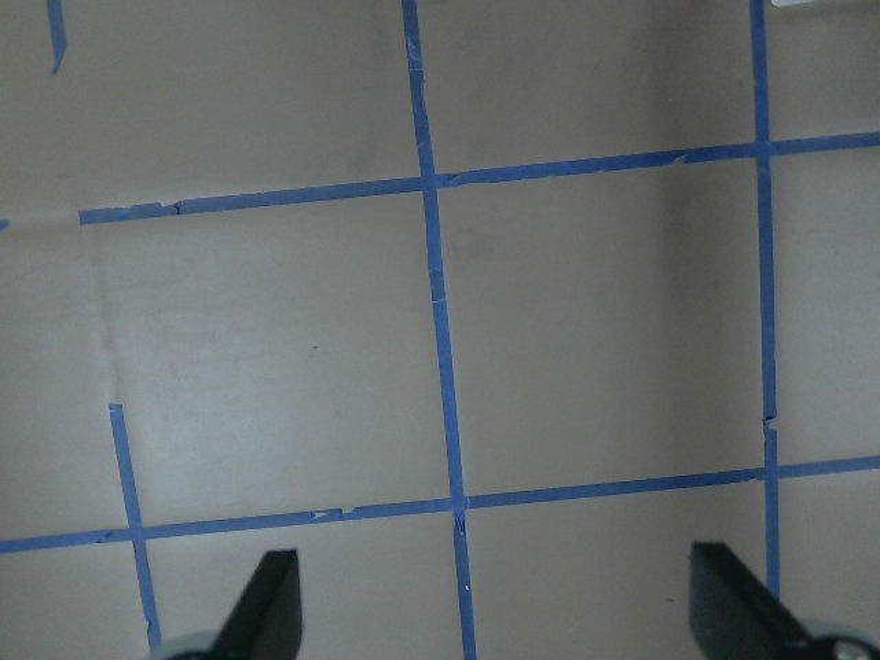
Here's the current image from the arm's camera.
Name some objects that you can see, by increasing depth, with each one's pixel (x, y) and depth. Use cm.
blue tape strip: [57, 33]; 43.1 cm
blue tape strip: [758, 28]; 43.7 cm
blue tape strip: [732, 151]; 44.9 cm
blue tape strip: [843, 143]; 44.9 cm
blue tape strip: [442, 326]; 46.8 cm
blue tape strip: [117, 420]; 47.4 cm
blue tape strip: [84, 538]; 48.7 cm
blue tape strip: [862, 464]; 48.9 cm

